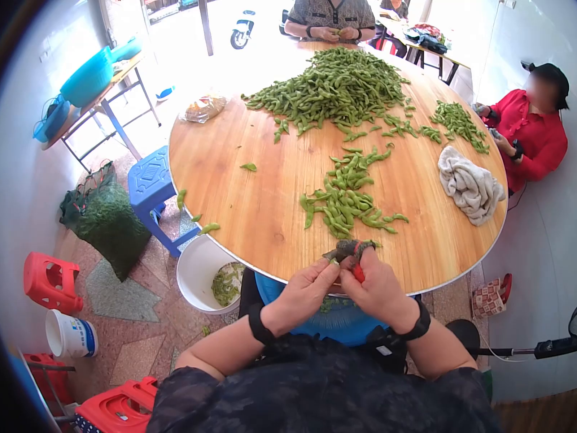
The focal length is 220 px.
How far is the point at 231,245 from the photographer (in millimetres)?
402

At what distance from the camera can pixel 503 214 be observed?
1.327 feet

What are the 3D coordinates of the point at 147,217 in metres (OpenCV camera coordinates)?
(-0.786, 0.001, 1.044)

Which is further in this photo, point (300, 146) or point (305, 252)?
point (300, 146)

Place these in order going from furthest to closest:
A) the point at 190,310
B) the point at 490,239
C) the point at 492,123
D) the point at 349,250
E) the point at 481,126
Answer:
1. the point at 190,310
2. the point at 492,123
3. the point at 481,126
4. the point at 490,239
5. the point at 349,250

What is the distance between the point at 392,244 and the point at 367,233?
54 mm

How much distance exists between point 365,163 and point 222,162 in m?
0.331

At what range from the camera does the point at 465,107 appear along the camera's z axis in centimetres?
63.4

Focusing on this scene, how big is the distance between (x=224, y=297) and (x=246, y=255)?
0.801 metres

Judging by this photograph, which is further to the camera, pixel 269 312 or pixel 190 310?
pixel 190 310

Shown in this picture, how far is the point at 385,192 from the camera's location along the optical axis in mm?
441

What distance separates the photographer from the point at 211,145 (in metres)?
0.526

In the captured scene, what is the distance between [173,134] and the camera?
558mm

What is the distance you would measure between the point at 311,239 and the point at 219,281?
2.800 ft

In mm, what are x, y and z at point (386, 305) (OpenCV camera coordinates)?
(124, 116, 249)

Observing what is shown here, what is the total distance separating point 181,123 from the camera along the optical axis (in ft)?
1.891

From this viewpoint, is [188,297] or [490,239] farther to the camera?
[188,297]

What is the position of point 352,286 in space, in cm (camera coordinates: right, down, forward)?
(8.4, 9.5, 27.8)

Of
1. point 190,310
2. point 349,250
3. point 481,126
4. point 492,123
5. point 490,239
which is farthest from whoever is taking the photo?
point 190,310

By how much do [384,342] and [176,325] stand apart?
1164mm

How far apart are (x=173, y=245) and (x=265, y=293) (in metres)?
0.867

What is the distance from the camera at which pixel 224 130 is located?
549mm

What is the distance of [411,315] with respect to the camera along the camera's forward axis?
0.252 m
